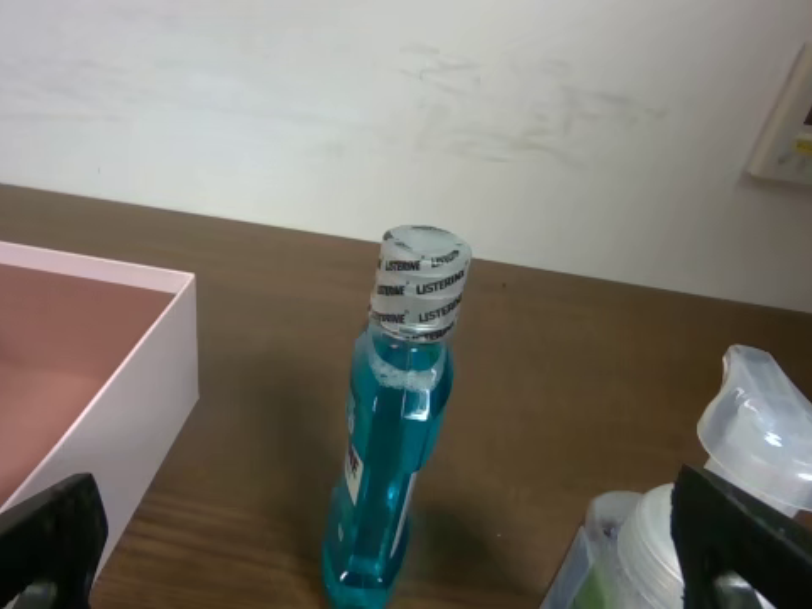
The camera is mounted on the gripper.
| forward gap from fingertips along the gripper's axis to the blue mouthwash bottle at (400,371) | 3.5 inches |
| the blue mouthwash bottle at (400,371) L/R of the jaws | right |
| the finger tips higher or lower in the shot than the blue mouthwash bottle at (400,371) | lower |
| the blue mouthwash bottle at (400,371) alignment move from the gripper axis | right by 0.4 inches / down by 1.1 inches |
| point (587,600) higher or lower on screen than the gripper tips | lower |
